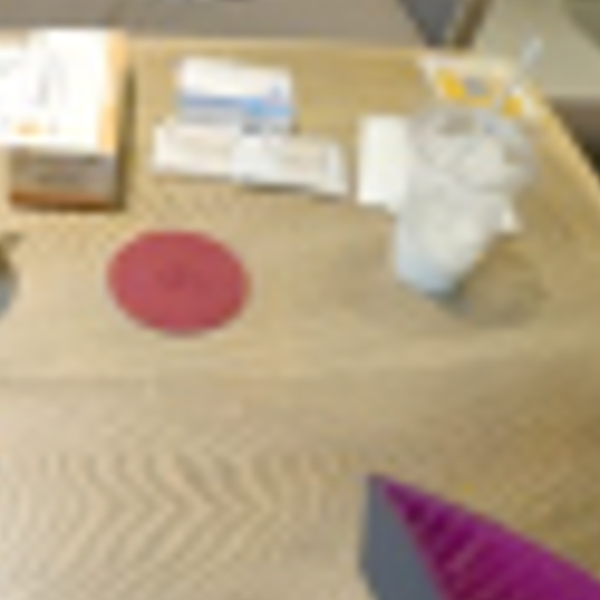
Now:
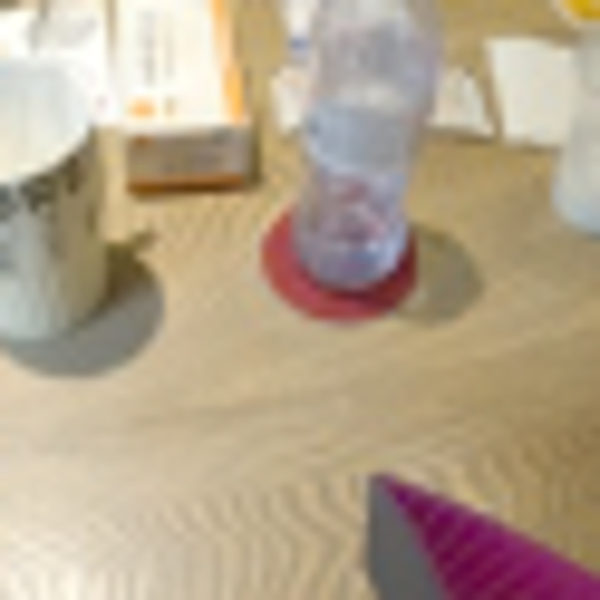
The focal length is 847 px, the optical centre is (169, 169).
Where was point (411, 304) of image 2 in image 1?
[234, 323]
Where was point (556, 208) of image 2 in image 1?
[390, 262]
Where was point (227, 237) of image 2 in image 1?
[84, 247]
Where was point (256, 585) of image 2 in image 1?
[43, 528]
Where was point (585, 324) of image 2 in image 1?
[396, 363]
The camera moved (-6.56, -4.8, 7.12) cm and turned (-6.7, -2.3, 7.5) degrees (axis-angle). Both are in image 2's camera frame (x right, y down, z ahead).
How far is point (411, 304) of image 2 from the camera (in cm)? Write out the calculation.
In image 1: (234, 323)
Lens distortion: too large to triangulate
Estimated depth ≈ 45.5 cm
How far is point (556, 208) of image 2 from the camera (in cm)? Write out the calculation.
In image 1: (390, 262)
Lens distortion: too large to triangulate
Estimated depth ≈ 49.9 cm
